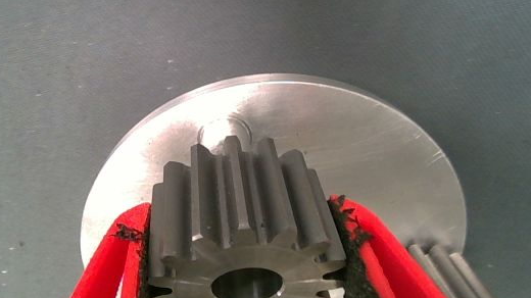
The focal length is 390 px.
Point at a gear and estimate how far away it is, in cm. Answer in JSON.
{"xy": [246, 249], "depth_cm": 7.7}
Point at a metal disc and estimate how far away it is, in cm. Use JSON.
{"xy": [371, 155], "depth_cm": 12.7}
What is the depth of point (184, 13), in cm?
12.1
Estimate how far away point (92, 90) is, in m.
0.13
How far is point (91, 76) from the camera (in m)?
0.13
